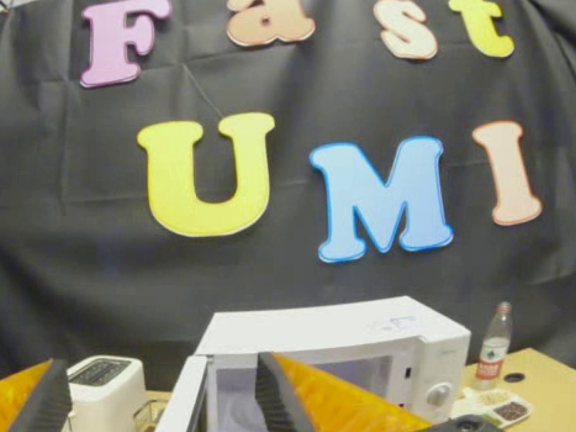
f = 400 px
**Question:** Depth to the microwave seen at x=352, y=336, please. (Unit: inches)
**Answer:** about 24.6 inches

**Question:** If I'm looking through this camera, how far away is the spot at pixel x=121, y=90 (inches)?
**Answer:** about 38.5 inches

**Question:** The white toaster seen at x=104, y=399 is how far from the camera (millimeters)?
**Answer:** about 552 millimeters

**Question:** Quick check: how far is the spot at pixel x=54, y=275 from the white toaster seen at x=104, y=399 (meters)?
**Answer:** about 0.470 meters

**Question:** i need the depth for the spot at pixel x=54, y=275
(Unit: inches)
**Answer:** about 34.2 inches

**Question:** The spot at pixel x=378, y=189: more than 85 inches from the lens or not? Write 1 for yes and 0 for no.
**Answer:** 0

